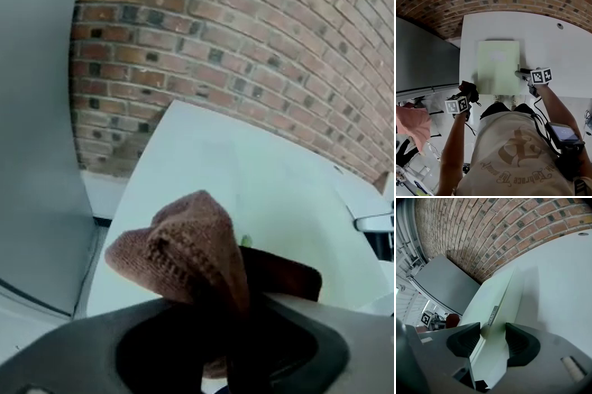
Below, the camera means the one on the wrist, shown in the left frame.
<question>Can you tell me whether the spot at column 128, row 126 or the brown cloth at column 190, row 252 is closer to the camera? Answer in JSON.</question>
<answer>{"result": "brown cloth at column 190, row 252"}</answer>
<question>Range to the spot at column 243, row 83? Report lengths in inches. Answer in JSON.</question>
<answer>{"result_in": 19.2}</answer>
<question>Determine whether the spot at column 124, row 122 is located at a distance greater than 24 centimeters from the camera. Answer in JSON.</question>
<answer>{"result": true}</answer>
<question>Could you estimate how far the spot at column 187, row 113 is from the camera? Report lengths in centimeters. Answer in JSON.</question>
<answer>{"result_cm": 47.0}</answer>
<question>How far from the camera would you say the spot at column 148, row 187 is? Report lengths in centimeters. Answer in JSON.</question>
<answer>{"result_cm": 24.3}</answer>
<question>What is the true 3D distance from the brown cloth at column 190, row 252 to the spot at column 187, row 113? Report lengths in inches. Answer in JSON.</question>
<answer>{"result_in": 19.1}</answer>
